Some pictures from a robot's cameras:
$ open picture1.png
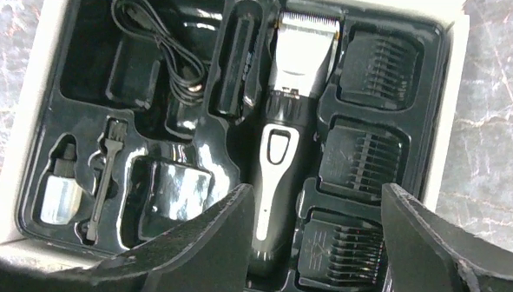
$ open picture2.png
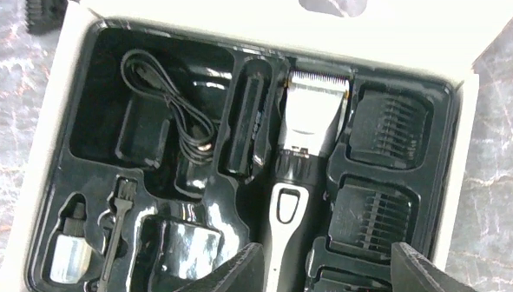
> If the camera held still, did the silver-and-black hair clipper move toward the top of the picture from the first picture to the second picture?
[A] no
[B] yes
[A] no
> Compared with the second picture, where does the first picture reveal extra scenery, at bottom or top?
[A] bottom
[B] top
[A] bottom
